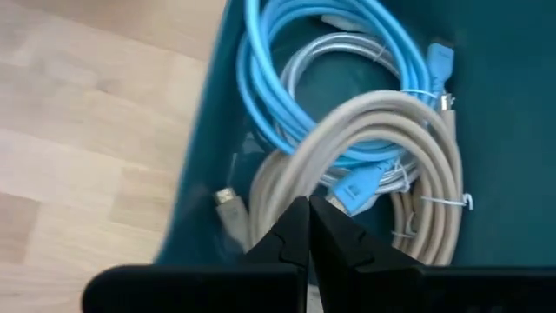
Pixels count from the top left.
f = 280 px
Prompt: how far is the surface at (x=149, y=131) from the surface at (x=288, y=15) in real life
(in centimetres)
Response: 14.0

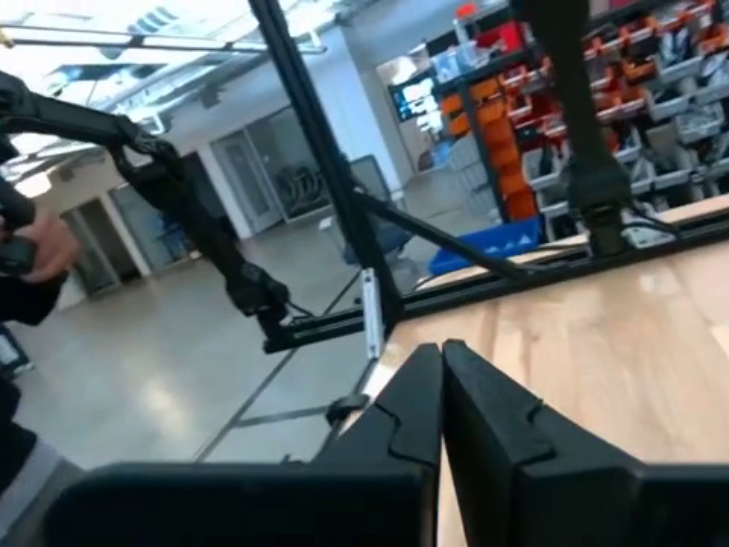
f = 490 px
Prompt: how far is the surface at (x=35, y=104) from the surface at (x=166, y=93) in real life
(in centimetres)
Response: 558.2

